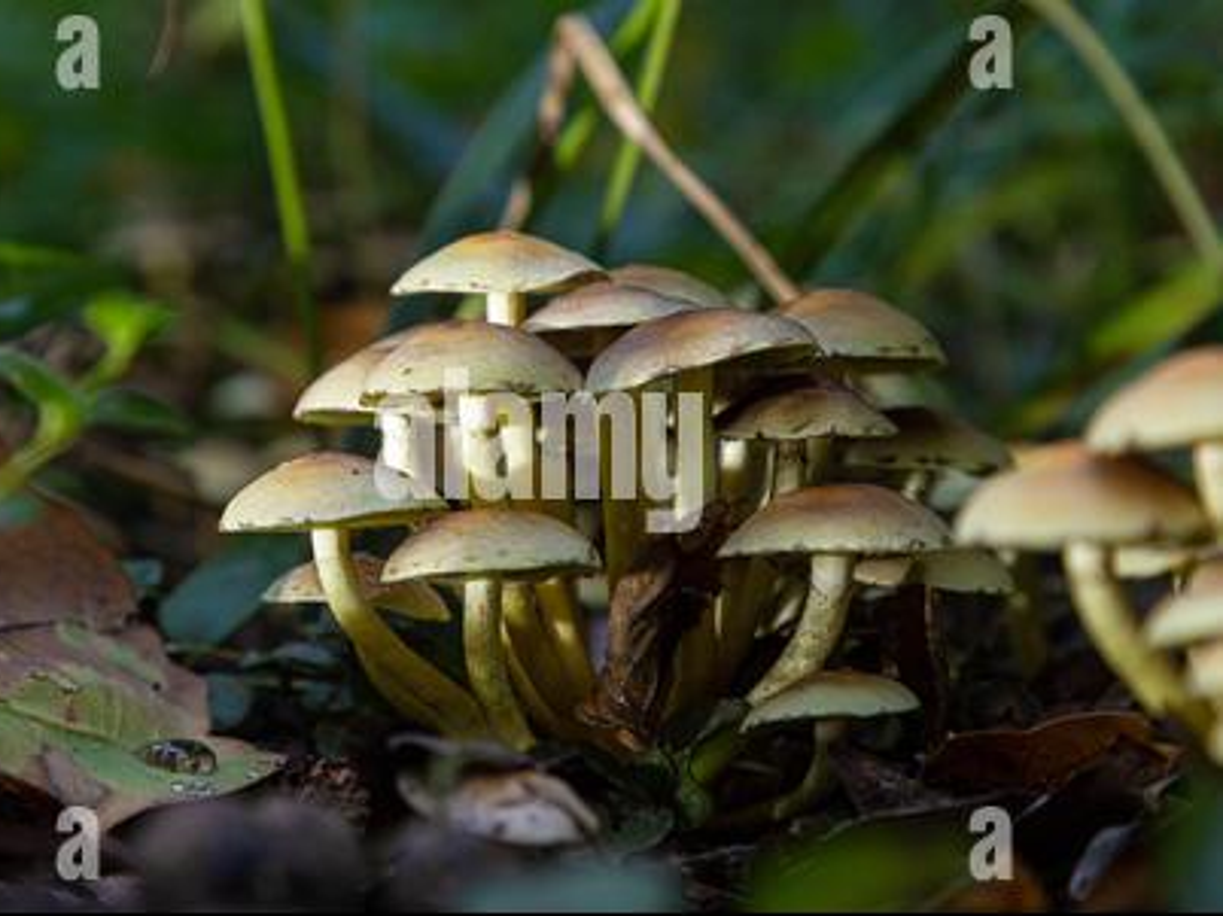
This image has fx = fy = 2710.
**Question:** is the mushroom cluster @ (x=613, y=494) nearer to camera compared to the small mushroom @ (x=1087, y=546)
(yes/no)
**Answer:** No.

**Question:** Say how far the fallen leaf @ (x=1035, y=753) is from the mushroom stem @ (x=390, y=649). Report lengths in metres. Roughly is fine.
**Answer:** They're about 0.12 m apart.

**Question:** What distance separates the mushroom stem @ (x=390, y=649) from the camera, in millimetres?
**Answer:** It's about 511 mm away.

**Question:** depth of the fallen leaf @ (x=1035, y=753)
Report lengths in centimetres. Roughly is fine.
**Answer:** 48 cm, roughly.

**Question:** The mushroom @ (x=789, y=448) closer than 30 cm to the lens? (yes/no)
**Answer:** No.

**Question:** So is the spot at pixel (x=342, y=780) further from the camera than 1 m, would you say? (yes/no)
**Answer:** No.

